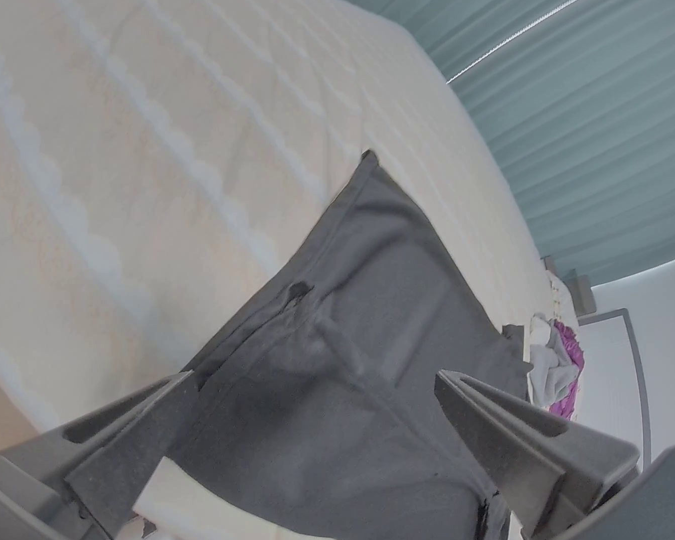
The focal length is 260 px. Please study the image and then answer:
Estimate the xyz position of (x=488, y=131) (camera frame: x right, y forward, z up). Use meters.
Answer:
(0.854, 1.228, 0.751)

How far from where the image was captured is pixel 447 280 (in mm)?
326

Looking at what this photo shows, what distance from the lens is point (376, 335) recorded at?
210 millimetres

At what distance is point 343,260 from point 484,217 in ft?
1.669

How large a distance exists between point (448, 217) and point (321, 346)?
323mm

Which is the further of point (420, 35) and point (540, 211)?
point (540, 211)

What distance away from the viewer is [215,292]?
0.443ft

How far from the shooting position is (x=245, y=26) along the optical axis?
0.208 metres

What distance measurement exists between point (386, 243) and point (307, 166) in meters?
0.105

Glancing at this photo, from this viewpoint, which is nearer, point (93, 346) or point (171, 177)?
point (93, 346)

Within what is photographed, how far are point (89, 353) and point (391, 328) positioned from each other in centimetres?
21.1

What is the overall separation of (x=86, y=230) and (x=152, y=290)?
46mm

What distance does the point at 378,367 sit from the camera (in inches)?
7.95

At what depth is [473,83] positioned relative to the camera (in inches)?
43.78

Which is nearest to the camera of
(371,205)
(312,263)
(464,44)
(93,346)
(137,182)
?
(93,346)

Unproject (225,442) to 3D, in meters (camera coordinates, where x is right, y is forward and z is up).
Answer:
(-0.057, 0.116, -0.092)

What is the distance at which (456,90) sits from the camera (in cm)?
117.2

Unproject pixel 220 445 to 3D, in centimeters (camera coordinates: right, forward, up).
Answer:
(-5.9, 11.3, -9.2)

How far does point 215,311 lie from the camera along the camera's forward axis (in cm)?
13.2

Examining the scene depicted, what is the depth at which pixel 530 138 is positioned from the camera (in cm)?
113.7

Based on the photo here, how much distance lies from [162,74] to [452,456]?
1.446ft

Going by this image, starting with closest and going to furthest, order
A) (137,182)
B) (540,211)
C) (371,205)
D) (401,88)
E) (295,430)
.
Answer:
1. (137,182)
2. (295,430)
3. (371,205)
4. (401,88)
5. (540,211)

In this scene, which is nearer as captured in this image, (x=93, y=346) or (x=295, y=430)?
(x=93, y=346)
